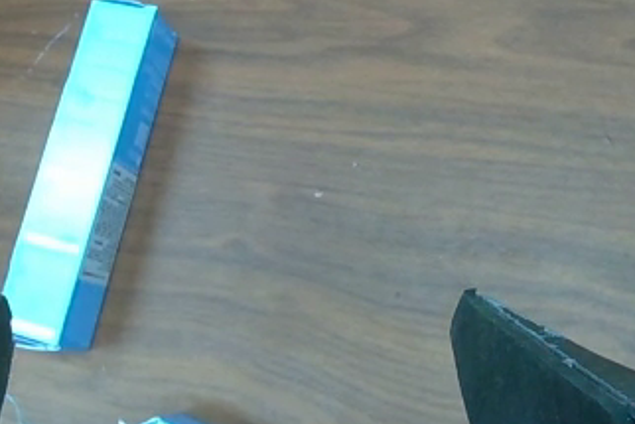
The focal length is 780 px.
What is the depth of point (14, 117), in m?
0.397
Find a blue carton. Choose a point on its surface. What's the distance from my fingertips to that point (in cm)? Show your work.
Where the fingertips would meet: pixel (229, 310), depth ≈ 14.9 cm
Blue carton: pixel (105, 117), depth ≈ 34.4 cm
Ahead = object depth - fingertip depth = 34.4 - 14.9 = 19.5 cm
Right of the fingertips ≈ -5.7 cm
Down from the fingertips ≈ -6.2 cm
Total distance = √(ahead² + right² + down²) = √(19.5² + (-5.7)² + (-6.2)²) = 21.2 cm
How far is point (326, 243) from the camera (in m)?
0.352
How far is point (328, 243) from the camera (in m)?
0.352
